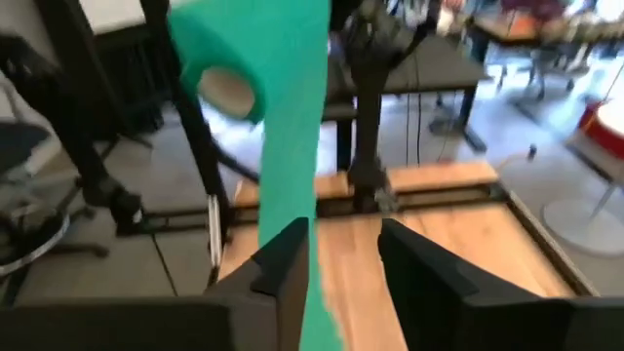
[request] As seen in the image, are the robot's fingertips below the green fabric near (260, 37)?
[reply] Yes.
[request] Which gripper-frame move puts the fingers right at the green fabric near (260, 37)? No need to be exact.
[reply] Left: 3 centimetres, then up: 6 centimetres, then forward: 3 centimetres.
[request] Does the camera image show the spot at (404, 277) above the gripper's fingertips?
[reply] No.
